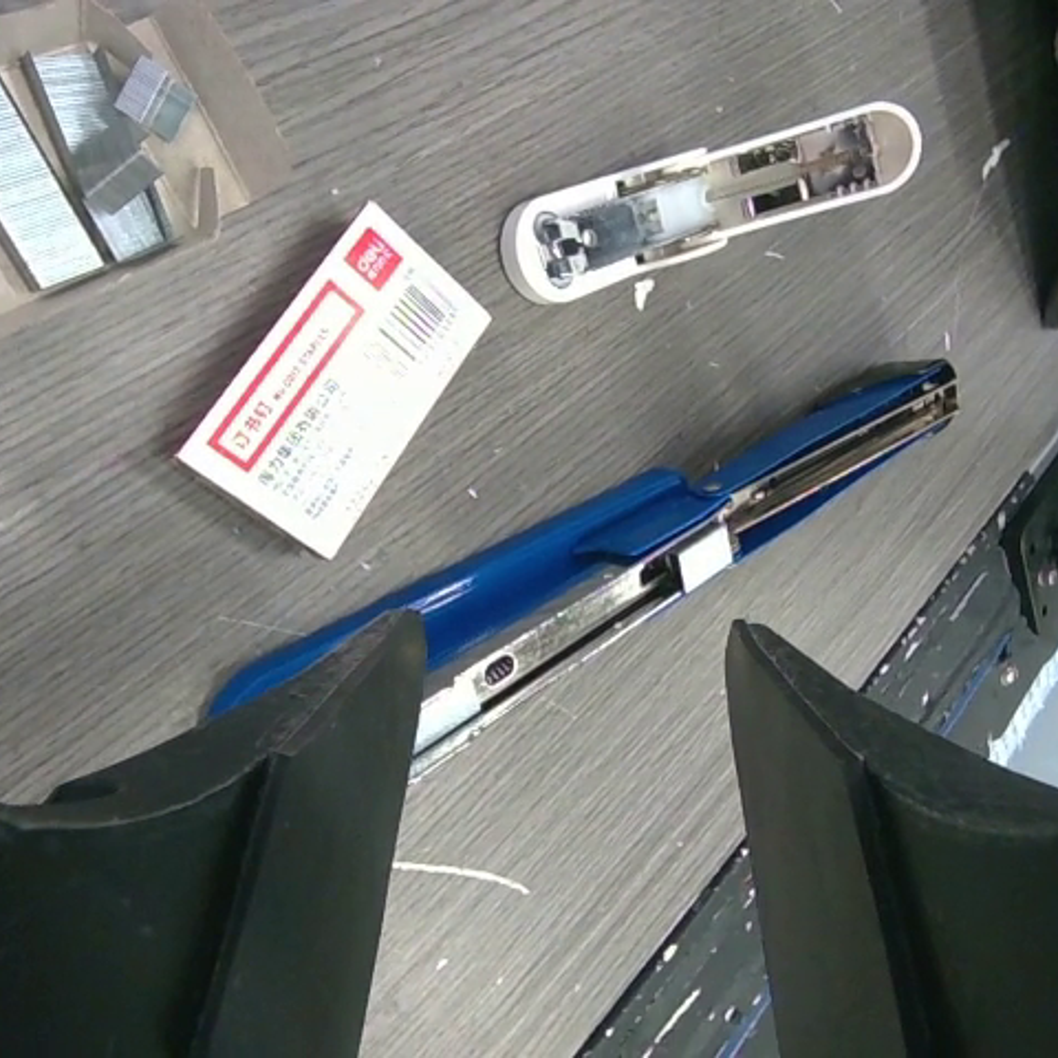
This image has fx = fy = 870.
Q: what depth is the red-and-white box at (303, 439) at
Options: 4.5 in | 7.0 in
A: 7.0 in
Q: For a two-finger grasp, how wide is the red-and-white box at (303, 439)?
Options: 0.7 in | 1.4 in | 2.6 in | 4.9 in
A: 1.4 in
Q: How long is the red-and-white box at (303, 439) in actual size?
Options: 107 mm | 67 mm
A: 67 mm
